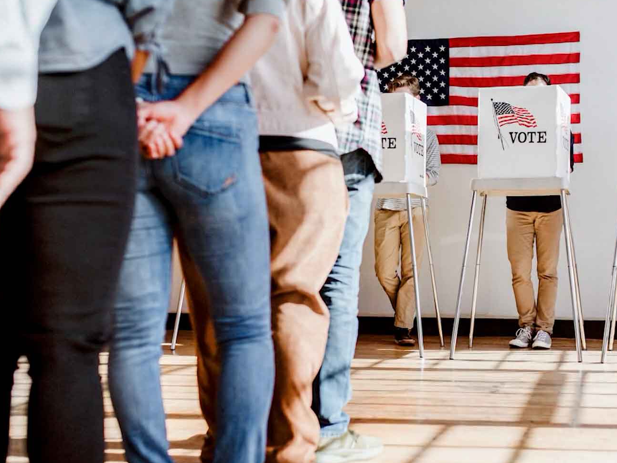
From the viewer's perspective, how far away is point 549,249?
4.61 meters

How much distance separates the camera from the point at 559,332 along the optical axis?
5092 millimetres

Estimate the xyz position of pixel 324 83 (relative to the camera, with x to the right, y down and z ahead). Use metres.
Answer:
(0.03, -0.25, 1.38)

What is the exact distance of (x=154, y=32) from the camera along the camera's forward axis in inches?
38.7

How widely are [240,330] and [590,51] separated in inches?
184

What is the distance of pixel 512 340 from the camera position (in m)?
4.58

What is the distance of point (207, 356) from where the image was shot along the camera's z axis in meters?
1.50

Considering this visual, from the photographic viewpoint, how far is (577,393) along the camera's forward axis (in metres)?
2.69

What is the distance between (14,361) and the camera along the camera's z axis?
0.89m

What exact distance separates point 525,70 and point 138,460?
469 centimetres

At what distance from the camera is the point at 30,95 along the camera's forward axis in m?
0.77

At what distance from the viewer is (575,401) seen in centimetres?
253

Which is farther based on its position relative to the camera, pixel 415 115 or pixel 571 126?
pixel 571 126

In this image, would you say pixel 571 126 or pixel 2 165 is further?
pixel 571 126

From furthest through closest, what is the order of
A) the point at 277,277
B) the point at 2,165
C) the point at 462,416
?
the point at 462,416 → the point at 277,277 → the point at 2,165

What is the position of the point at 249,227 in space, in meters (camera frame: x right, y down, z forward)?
(-0.08, 0.00, 1.09)

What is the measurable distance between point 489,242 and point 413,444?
3.57 m

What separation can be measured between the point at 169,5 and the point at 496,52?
4705mm

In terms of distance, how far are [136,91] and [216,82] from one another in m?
0.11

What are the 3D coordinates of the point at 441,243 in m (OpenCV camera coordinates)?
(0.88, 0.08, 5.43)

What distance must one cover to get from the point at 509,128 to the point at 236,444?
2.71 m

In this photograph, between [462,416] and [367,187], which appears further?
[462,416]

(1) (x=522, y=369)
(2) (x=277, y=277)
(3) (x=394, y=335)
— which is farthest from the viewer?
(3) (x=394, y=335)
